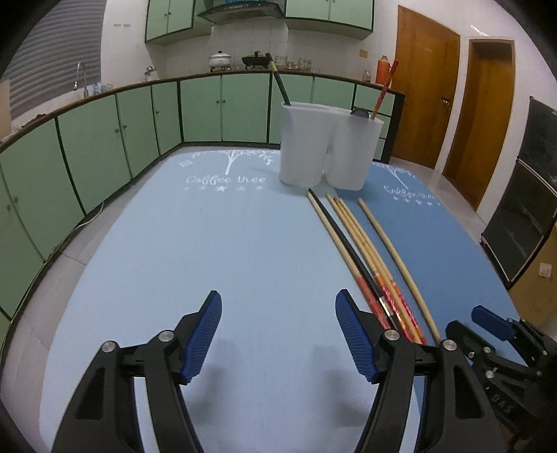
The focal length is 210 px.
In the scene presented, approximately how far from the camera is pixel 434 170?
2153 millimetres

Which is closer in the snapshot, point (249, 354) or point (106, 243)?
point (249, 354)

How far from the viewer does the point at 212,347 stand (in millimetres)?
137

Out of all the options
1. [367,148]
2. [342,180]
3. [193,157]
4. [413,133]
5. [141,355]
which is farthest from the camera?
[413,133]

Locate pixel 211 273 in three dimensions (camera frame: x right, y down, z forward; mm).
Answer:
(-62, 33, 189)

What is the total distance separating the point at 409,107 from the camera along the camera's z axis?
177.9 centimetres

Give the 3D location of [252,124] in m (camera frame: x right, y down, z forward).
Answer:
(-0.240, -1.053, 1.789)

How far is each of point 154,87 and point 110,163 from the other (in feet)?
2.581

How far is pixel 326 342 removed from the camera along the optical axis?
14.6cm

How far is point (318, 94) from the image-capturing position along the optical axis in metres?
1.515

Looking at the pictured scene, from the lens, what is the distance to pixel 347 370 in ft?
0.421

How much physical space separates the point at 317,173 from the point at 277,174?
2.81 inches

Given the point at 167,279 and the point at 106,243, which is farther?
the point at 106,243

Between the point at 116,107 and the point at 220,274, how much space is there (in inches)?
62.00

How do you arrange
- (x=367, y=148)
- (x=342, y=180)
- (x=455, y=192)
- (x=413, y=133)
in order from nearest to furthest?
(x=367, y=148), (x=342, y=180), (x=455, y=192), (x=413, y=133)

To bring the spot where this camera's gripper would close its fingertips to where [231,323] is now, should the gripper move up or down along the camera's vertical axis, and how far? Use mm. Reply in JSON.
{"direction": "down", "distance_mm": 33}

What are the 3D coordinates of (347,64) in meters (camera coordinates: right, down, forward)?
(0.736, -1.834, 1.626)

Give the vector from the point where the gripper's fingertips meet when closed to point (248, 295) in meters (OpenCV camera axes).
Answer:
(-0.025, 0.015, 0.044)

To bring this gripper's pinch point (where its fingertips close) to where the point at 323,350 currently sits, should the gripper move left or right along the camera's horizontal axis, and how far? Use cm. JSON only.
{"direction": "right", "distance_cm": 3.3}

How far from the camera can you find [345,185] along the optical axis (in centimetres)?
32.3

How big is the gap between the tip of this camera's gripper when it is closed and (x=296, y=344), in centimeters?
4.9

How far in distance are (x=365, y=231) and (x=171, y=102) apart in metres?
2.155

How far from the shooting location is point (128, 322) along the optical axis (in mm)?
139

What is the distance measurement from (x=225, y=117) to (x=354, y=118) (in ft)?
6.256

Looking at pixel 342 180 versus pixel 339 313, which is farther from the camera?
pixel 342 180

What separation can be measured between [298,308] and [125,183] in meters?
1.649

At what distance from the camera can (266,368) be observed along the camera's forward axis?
5.08 inches
